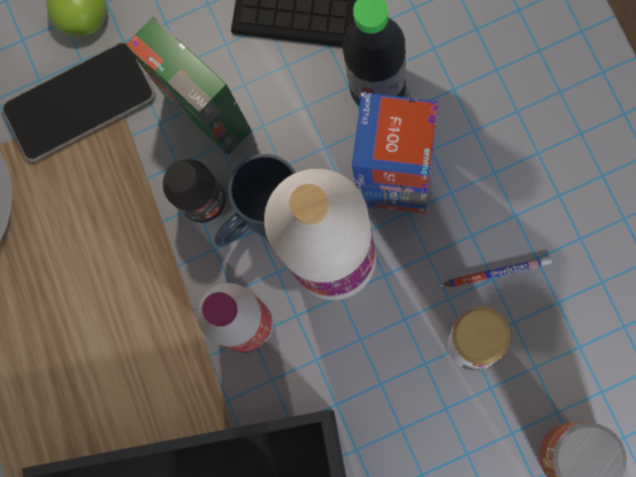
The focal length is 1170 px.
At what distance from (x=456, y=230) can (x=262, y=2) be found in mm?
318

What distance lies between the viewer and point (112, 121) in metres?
1.25

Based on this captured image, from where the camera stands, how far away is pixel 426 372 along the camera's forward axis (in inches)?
46.83

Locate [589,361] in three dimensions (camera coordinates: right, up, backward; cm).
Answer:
(27.5, -12.5, -117.8)

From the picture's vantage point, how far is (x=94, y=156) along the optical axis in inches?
49.21

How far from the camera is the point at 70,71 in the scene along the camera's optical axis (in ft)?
4.13

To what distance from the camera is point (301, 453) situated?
1.18 m

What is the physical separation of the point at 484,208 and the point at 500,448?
0.806ft

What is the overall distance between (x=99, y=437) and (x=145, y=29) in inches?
16.49

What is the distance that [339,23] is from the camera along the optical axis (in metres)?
1.24

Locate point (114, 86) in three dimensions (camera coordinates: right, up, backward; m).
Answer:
(-0.217, 0.162, -1.252)

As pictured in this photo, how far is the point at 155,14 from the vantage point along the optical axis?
1.27m

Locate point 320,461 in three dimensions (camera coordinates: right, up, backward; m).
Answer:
(0.002, -0.225, -1.180)

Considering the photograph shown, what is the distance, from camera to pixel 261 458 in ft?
3.89

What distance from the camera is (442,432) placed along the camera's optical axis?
117.9 cm
